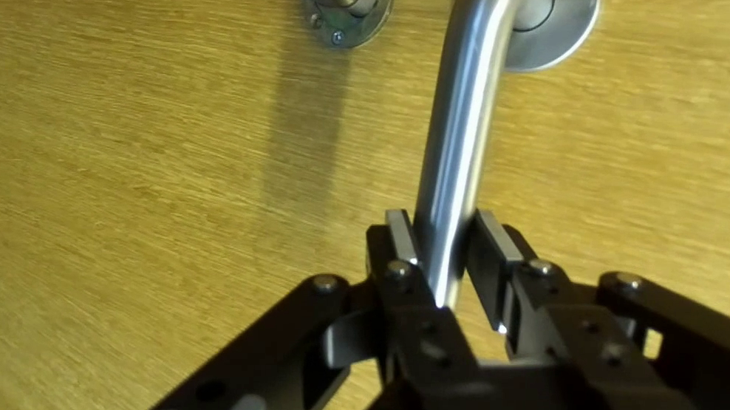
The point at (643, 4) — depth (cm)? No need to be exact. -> about 18 cm
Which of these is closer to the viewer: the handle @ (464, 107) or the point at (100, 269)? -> the handle @ (464, 107)
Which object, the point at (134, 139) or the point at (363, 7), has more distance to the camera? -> the point at (134, 139)
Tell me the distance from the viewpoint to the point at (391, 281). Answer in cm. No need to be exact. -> about 12 cm
